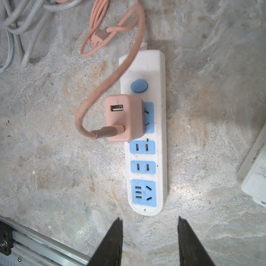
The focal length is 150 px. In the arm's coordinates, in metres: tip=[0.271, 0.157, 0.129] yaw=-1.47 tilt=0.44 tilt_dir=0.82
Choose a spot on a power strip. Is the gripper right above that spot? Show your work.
Power strip: at (161, 149)
Where the gripper would land: (177, 167)
Gap right in the image ≈ -0.016 m
Gap up in the image ≈ 0.028 m
Image right, in the arm's axes = (cos(yaw), sin(yaw)) = (cos(-1.47), sin(-1.47)) = (0.101, -0.995)
Image up, in the arm's axes = (-sin(yaw), cos(yaw)) = (0.995, 0.101)
Move = gap right × image right + gap up × image up = -0.016 × (0.101, -0.995) + 0.028 × (0.995, 0.101) = (0.026, 0.019) m
New position = tip + move = (0.271, 0.157) + (0.026, 0.019) = (0.297, 0.176) m
Distance to move = √(0.026² + 0.019²) = 0.032 m
Lined up (within 0.02 m)? 0.032 ≥ 0.02, so no
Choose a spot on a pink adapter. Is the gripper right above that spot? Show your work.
Pink adapter: at (124, 117)
Where the gripper would land: (177, 167)
Gap right in the image ≈ -0.040 m
Gap up in the image ≈ 0.064 m
Image right, in the arm's axes = (cos(yaw), sin(yaw)) = (cos(-1.47), sin(-1.47)) = (0.101, -0.995)
Image up, in the arm's axes = (-sin(yaw), cos(yaw)) = (0.995, 0.101)
Move = gap right × image right + gap up × image up = -0.040 × (0.101, -0.995) + 0.064 × (0.995, 0.101) = (0.060, 0.046) m
New position = tip + move = (0.271, 0.157) + (0.060, 0.046) = (0.331, 0.203) m
Distance to move = √(0.060² + 0.046²) = 0.076 m
Lined up (within 0.02 m)? 0.076 ≥ 0.02, so no
